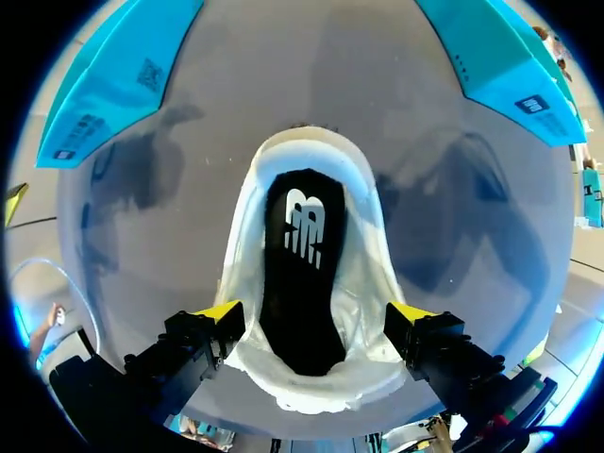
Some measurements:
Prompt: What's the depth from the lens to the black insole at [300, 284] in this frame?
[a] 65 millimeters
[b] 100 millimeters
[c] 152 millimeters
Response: c

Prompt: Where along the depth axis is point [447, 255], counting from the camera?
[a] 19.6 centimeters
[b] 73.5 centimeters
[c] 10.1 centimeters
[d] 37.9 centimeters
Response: a

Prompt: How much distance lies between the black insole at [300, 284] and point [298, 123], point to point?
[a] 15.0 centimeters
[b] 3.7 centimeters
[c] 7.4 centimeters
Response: a

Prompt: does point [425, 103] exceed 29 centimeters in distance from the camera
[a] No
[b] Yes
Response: a

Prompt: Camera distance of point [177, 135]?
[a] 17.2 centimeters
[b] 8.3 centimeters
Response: a

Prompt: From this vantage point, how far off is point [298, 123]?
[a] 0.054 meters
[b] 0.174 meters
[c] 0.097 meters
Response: b

